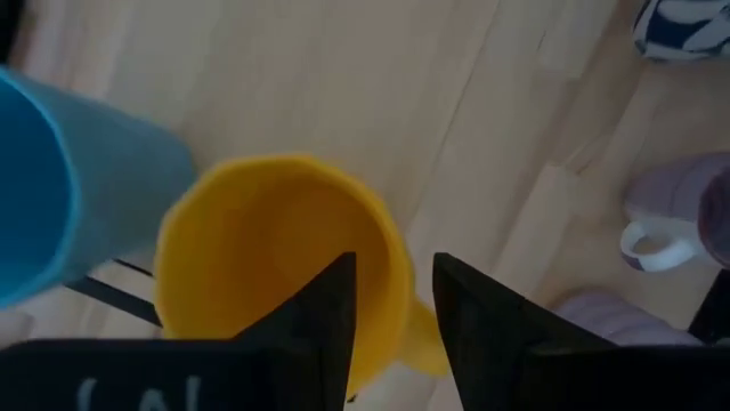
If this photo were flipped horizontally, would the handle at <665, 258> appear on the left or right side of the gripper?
left
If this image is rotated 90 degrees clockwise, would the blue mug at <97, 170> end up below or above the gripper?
above
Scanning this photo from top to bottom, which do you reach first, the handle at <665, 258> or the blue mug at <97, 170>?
the blue mug
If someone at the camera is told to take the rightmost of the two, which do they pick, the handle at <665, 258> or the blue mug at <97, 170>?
the handle
